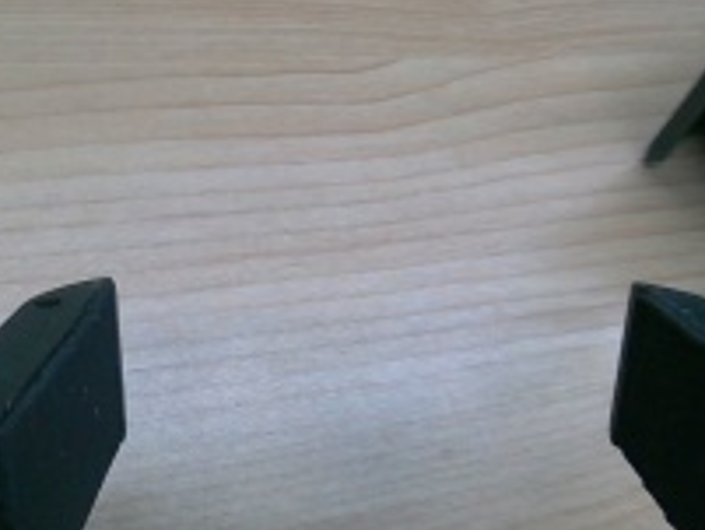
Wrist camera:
between the spot at pixel (373, 1) and the spot at pixel (303, 422) which is further from camera the spot at pixel (373, 1)
how far is it the spot at pixel (401, 173) to the spot at pixel (219, 142) 4.0 centimetres
Could you estimate how far the spot at pixel (163, 454) is from the camera? 12.4 centimetres
Which is farther away in this picture, the spot at pixel (57, 226) or the spot at pixel (401, 173)? the spot at pixel (401, 173)
How far back from the lens is the spot at pixel (661, 208)? 17.9 centimetres
what depth is the spot at pixel (219, 142) at 16.2 centimetres
